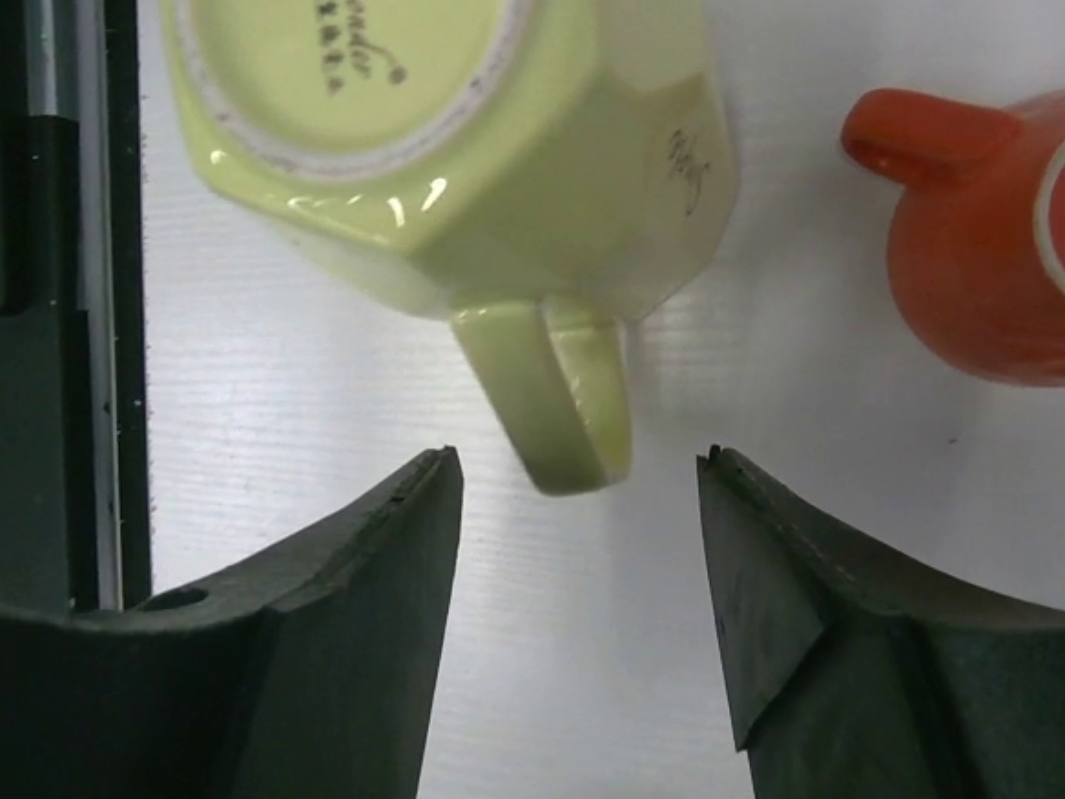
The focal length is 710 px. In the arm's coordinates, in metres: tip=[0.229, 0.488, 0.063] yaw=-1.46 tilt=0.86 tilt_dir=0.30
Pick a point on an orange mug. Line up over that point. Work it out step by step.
Orange mug: pixel (1027, 249)
Going straight down, the gripper lands at: (579, 469)
Gap right in the picture ≈ 0.081 m
Gap up in the picture ≈ 0.041 m
Picture right, in the arm's axes = (cos(yaw), sin(yaw)) = (cos(-1.46), sin(-1.46)) = (0.111, -0.994)
Picture up, in the arm's axes = (-sin(yaw), cos(yaw)) = (0.994, 0.111)
Move = gap right × picture right + gap up × picture up = 0.081 × (0.111, -0.994) + 0.041 × (0.994, 0.111) = (0.050, -0.076) m
Target = tip + move = (0.229, 0.488) + (0.050, -0.076) = (0.279, 0.412) m
Distance to move = √(0.050² + (-0.076)²) = 0.091 m
Lined up already (within 0.02 m)? 0.091 ≥ 0.02, so no
